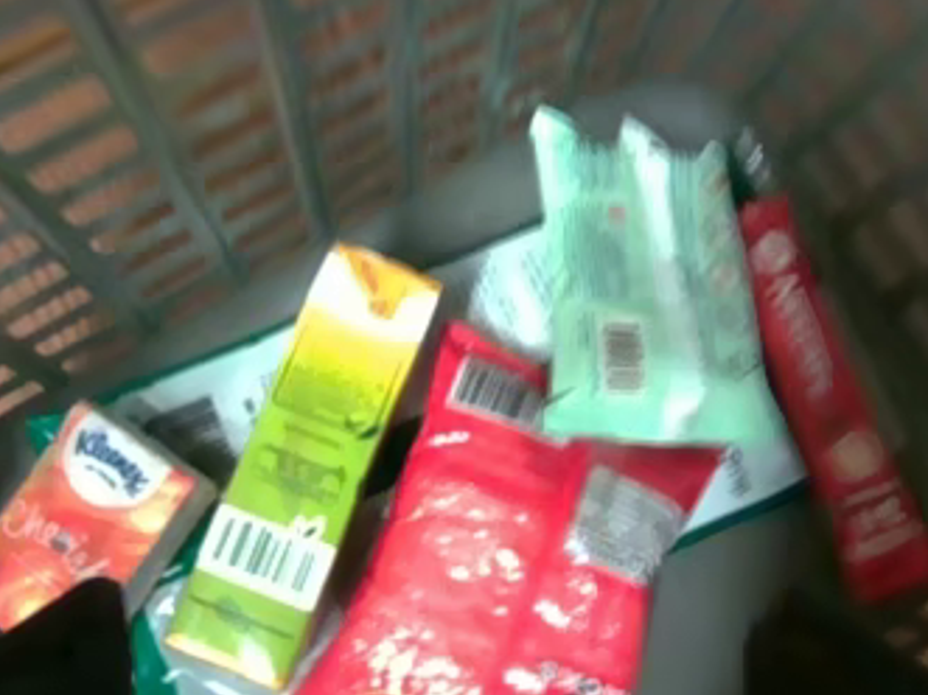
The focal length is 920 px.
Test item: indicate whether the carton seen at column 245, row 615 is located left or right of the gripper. left
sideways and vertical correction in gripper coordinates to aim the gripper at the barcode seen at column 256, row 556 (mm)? 52 mm to the left, 111 mm down
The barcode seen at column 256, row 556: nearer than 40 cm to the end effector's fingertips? yes
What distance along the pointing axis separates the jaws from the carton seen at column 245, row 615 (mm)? 128 mm
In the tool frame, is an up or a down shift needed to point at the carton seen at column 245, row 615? down
